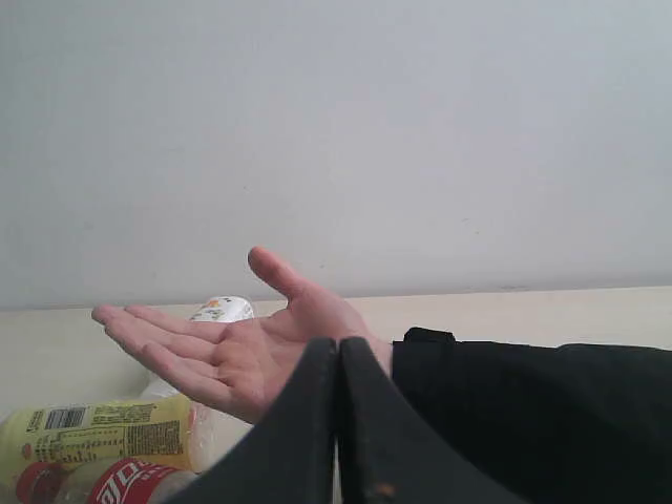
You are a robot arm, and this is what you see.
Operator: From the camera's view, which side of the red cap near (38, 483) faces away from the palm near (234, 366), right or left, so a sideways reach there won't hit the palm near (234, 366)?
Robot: Left
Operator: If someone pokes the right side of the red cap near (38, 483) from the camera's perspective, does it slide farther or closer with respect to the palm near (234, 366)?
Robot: Farther
